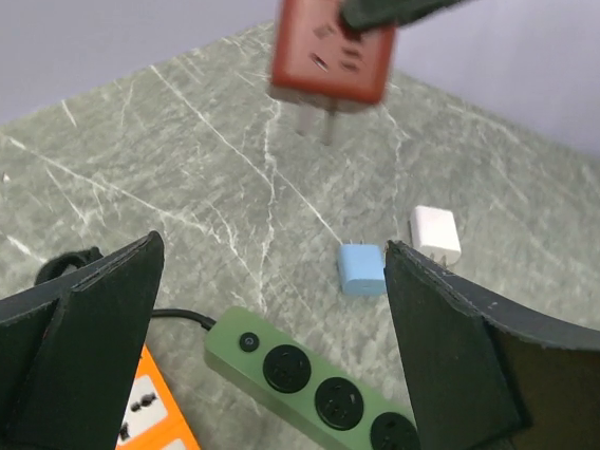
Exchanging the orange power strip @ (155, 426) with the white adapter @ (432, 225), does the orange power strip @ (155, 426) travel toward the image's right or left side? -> right
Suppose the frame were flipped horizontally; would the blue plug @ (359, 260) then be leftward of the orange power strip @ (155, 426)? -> yes
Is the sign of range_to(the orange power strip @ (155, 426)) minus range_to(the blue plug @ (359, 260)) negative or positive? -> negative
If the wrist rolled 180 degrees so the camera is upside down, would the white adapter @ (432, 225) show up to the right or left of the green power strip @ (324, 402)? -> left
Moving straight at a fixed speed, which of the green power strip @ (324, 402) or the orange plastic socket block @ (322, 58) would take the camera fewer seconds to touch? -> the orange plastic socket block
